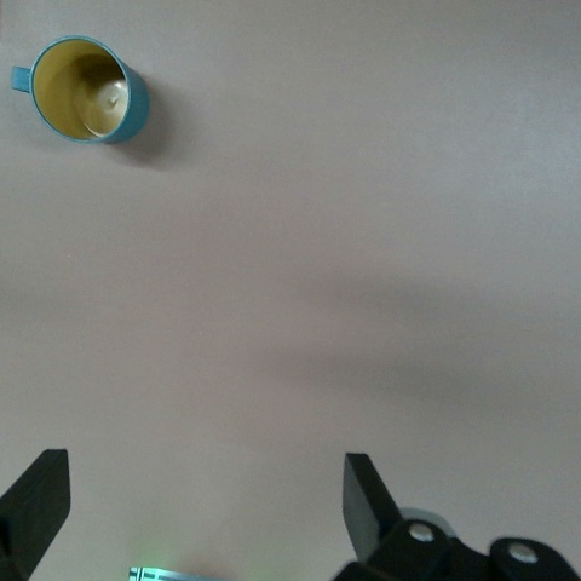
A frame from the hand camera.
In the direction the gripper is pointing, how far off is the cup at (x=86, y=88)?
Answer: 0.335 meters
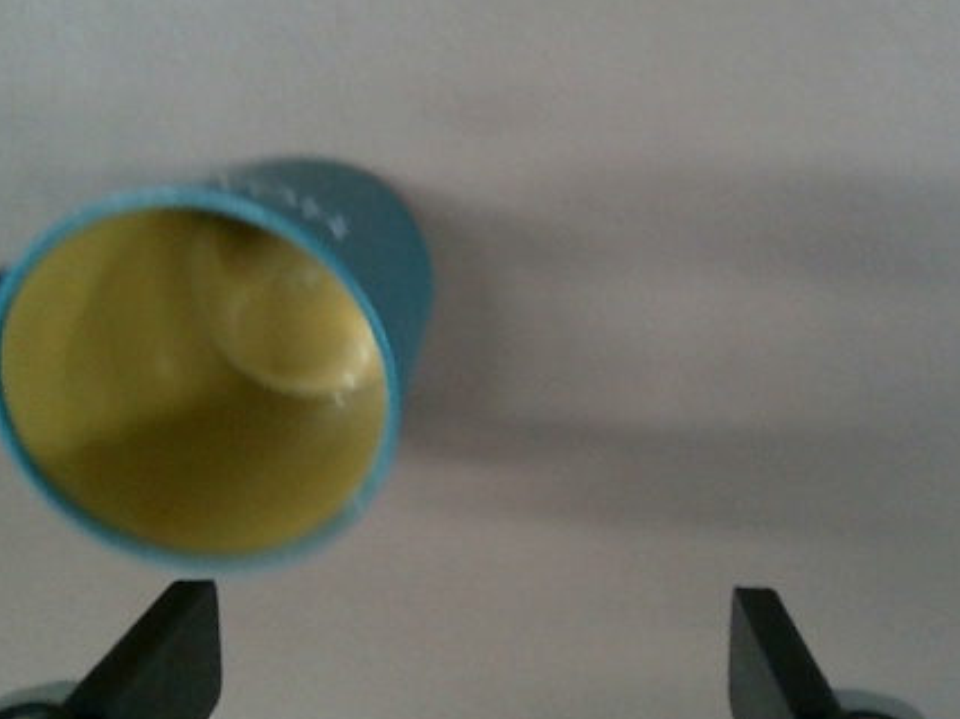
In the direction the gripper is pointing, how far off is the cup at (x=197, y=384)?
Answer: 0.093 meters
